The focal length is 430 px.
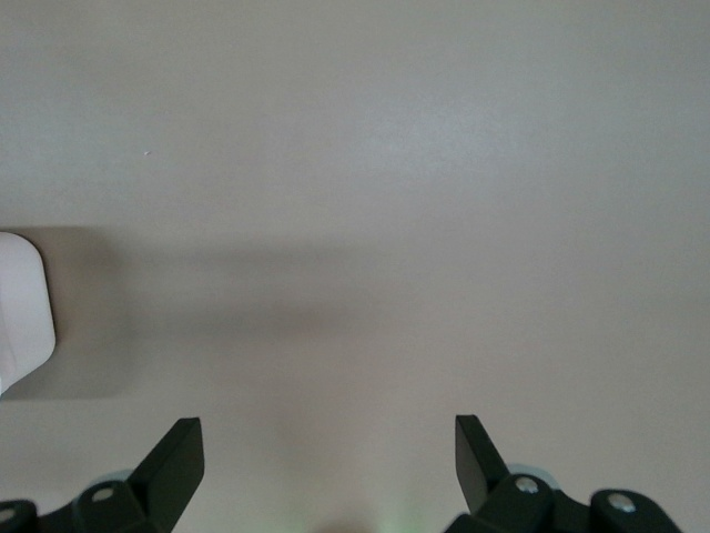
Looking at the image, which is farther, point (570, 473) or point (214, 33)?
point (570, 473)

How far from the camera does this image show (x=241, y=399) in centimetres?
63.1

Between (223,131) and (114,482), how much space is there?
0.517 m

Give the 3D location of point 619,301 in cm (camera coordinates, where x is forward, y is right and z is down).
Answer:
(58.8, 36.2, 4.6)

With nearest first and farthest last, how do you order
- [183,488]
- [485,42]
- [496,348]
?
[183,488] < [485,42] < [496,348]

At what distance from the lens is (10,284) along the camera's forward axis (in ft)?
1.681

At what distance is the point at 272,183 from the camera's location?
0.569m

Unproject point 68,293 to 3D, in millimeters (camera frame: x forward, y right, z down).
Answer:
(605, -411, 36)

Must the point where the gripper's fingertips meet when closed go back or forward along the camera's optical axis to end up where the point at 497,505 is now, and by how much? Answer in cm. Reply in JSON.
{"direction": "back", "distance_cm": 6.6}

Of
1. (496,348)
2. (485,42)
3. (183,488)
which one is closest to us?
(183,488)

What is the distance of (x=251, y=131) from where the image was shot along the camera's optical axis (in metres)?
0.556

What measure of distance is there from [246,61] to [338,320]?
359 mm

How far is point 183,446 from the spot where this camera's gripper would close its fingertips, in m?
0.053

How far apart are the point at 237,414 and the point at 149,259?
25.9 centimetres

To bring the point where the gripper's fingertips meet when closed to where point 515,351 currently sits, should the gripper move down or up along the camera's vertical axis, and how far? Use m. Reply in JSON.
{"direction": "down", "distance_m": 0.058}

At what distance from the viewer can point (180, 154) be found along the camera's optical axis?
56.4 cm

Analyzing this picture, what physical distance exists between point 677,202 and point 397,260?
37.5cm

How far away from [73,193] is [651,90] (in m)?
0.765

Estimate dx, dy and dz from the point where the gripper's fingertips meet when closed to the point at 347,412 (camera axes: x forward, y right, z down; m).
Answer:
(0.468, -0.004, 0.153)

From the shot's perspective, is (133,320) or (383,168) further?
(133,320)

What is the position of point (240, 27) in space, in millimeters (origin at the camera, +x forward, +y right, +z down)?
(531, -147, -301)

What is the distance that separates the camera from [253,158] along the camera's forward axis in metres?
0.563

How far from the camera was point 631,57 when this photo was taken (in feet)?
1.729

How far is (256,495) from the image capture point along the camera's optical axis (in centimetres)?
66.4

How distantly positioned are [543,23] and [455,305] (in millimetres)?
371

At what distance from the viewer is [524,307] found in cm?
59.4

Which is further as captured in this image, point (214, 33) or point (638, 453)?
point (638, 453)
